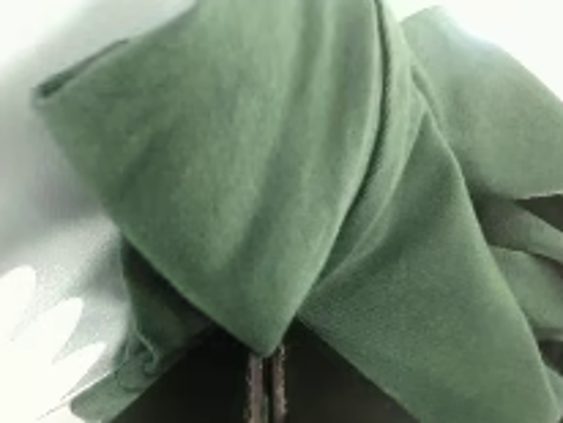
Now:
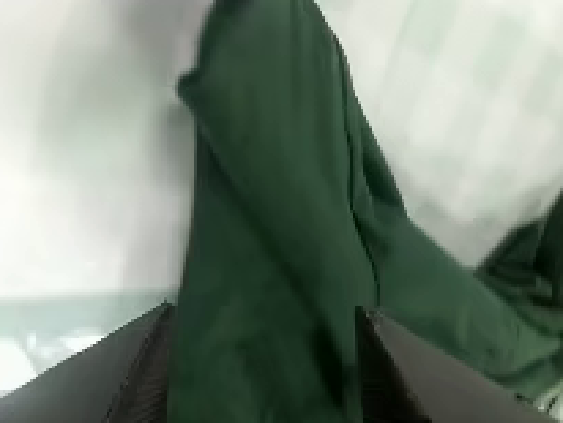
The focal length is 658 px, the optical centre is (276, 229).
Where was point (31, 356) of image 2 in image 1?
out of view
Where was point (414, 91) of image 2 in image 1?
out of view
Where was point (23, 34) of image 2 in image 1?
out of view
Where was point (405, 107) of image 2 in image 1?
out of view
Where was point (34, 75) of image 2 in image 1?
out of view
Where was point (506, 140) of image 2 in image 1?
out of view
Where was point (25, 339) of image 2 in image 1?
out of view
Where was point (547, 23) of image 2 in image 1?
out of view
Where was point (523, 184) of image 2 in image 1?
out of view
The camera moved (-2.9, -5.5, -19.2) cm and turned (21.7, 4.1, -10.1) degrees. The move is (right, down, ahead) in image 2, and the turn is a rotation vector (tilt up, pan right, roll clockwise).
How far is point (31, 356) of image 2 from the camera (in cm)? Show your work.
Match in image 1: out of view, so can't triangulate
Depth by eye ≈ 22.5 cm
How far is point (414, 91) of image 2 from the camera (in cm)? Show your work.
Match in image 1: out of view, so can't triangulate
Depth by eye ≈ 32.2 cm
